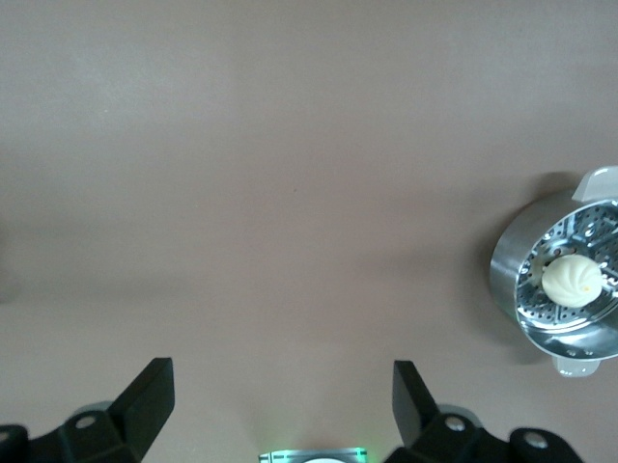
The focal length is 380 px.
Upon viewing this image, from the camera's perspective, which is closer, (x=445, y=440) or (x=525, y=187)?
(x=445, y=440)

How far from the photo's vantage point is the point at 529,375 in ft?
2.084

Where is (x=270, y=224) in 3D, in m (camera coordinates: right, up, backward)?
(-0.060, 0.013, -0.552)

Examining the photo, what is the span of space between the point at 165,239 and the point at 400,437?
534mm

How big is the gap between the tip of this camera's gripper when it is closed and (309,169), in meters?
0.395

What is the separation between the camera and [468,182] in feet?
1.766

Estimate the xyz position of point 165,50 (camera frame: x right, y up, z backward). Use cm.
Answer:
(-19.0, 23.8, -48.4)

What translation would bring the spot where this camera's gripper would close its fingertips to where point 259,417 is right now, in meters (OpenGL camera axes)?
(-0.081, -0.265, -0.491)

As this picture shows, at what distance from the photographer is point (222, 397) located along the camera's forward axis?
2.107ft

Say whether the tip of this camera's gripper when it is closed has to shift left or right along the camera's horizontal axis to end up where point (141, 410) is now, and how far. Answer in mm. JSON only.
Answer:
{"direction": "left", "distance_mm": 45}

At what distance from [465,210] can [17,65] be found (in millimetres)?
645

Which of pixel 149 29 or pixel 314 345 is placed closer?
pixel 149 29

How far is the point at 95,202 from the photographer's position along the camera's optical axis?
541 mm

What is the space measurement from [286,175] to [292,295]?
189 mm

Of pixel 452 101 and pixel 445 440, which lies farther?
pixel 452 101

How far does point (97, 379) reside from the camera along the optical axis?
2.062 feet

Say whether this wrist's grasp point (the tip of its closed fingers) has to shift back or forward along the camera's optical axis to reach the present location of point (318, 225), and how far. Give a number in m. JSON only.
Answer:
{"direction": "forward", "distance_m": 0.390}

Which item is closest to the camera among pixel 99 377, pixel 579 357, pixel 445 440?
pixel 445 440

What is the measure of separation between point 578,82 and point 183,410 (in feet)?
2.599

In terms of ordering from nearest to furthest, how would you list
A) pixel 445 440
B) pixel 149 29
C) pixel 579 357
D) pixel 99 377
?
pixel 445 440 < pixel 149 29 < pixel 579 357 < pixel 99 377

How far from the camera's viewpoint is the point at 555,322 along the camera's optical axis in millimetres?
598

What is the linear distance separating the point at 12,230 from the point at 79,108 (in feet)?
0.710

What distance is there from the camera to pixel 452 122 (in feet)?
1.685

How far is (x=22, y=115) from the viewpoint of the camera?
1.658ft

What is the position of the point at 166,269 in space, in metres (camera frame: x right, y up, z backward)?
(-0.222, -0.056, -0.572)

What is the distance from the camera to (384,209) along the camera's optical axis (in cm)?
54.8

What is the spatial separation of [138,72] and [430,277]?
508 millimetres
